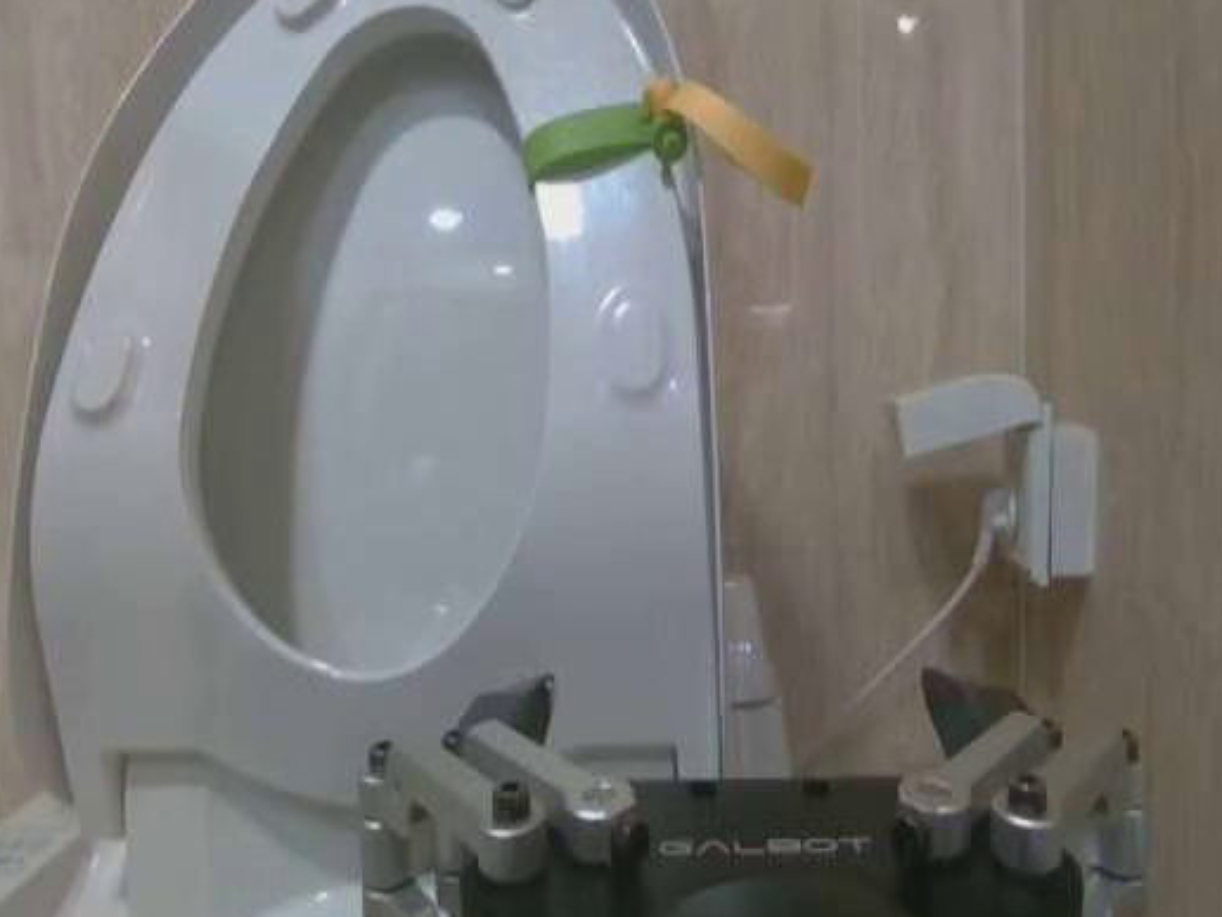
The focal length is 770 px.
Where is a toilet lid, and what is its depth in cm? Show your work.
Pixel: (370, 427)
Endpoints: (39, 366), (701, 332)
Size in pixels = √((701 - 39)² + (366 - 332)²) = 663 px
True size ≈ 37.9 cm
Depth = focal length · true size / size in pixels = 770 · 37.9 / 663 = 44.0 cm
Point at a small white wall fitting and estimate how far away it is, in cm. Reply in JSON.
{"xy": [960, 413], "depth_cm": 62.9}
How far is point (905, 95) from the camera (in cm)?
76.2
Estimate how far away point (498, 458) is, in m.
0.479
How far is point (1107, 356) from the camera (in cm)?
60.0
